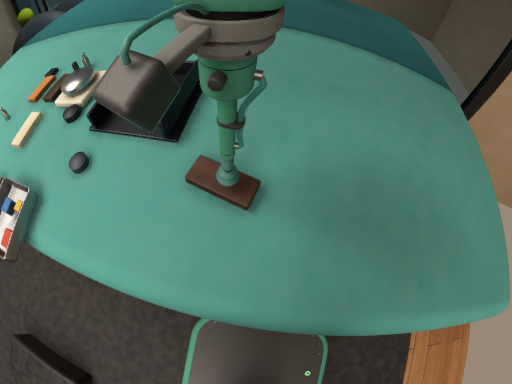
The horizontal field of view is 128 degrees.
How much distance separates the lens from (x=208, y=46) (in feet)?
0.361

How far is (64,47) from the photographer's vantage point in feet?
1.885

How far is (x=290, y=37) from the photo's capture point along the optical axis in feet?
2.015

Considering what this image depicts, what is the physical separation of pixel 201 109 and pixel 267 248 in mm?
297

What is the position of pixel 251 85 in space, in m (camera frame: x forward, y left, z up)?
(0.162, 0.003, 0.081)

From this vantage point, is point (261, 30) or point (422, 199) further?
point (422, 199)

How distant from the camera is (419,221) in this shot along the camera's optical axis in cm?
36.4

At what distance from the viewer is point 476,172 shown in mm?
454

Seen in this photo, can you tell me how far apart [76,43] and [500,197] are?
10.918ft

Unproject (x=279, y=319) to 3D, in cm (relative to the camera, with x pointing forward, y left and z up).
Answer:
(28.4, -3.3, -17.7)

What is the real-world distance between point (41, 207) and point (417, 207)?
2.426 ft

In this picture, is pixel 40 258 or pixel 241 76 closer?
pixel 241 76

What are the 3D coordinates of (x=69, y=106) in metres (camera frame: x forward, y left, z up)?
(0.391, 0.443, 0.203)

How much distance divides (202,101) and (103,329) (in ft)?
3.704

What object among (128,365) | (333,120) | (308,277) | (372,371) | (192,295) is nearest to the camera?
(192,295)

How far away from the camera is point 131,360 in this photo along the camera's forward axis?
0.761 m

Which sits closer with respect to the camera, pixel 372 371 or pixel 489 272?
pixel 489 272

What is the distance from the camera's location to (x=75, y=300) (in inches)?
32.97

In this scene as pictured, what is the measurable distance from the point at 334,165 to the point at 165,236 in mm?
310

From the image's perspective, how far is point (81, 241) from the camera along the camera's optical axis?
0.293 metres

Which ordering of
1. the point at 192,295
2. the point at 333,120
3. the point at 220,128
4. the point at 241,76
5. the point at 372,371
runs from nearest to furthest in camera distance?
1. the point at 241,76
2. the point at 220,128
3. the point at 192,295
4. the point at 333,120
5. the point at 372,371

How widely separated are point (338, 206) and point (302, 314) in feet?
0.594

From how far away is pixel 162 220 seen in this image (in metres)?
0.325
